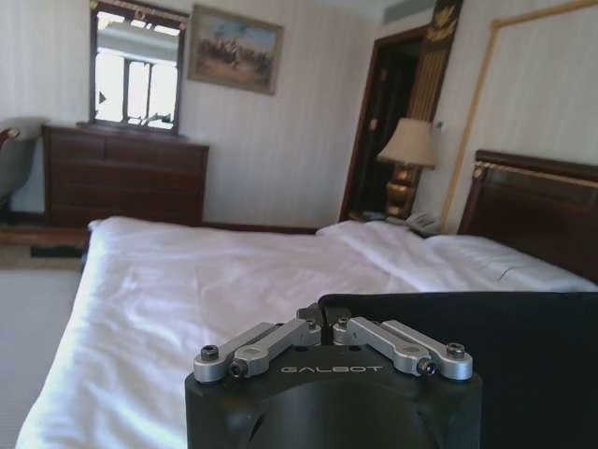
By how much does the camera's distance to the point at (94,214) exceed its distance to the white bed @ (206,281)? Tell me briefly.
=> Looks like 1.68 m.
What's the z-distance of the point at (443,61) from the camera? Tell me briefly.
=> The camera is 2.71 m from the point at (443,61).
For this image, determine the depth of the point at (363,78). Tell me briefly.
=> Depth: 3.75 m.
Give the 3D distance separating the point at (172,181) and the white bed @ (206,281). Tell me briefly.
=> Close to 2.02 m.
